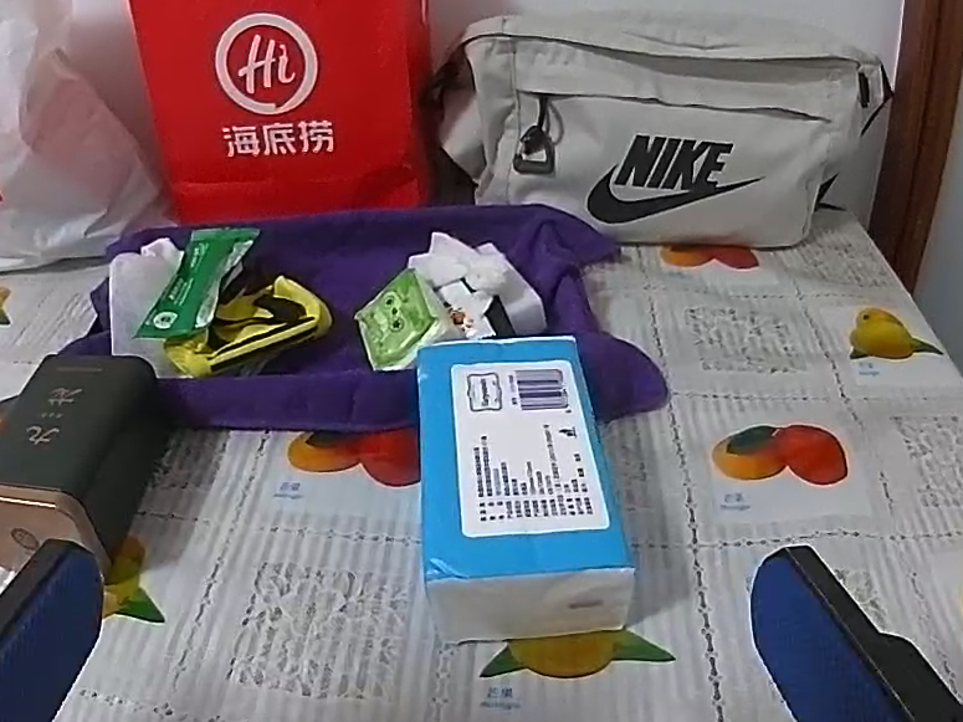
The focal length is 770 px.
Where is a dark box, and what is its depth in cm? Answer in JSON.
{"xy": [59, 454], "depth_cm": 35.8}
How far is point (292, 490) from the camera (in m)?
0.421
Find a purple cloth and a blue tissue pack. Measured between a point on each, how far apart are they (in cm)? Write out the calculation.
Purple cloth: at (288, 398), depth ≈ 44.1 cm
Blue tissue pack: at (524, 479), depth ≈ 34.1 cm
Offset in the image plane ≈ 12.8 cm
Depth offset = 44.1 − 34.1 = 10.0 cm
Total distance = √(offset in the image plane² + depth offset²) = √(12.8² + 10.0²) = 16.2 cm
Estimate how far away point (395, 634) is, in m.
0.340
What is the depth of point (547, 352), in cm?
41.1
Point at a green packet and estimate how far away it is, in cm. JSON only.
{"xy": [195, 286], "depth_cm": 50.7}
